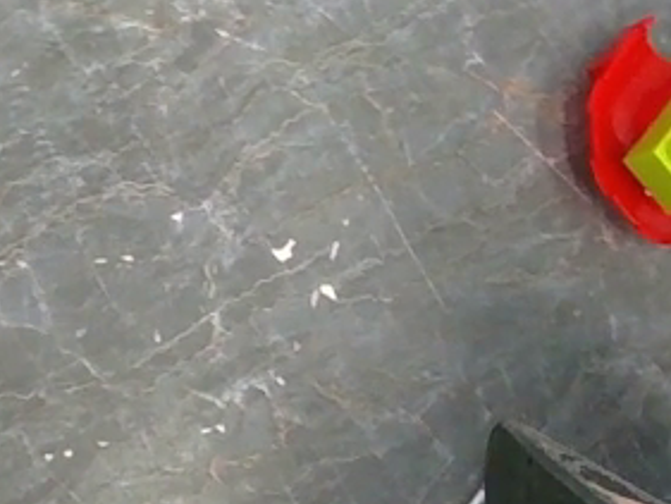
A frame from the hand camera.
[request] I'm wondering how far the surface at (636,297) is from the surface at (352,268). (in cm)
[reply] About 14.5 centimetres.
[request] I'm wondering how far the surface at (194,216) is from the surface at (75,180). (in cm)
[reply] About 4.9 centimetres.
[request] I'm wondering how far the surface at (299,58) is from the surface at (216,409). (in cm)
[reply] About 14.9 centimetres.
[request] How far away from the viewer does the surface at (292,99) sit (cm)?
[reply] About 43.2 centimetres.
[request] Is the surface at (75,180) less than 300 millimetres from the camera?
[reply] Nope.
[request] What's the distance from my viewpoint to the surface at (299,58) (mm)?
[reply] About 436 millimetres.
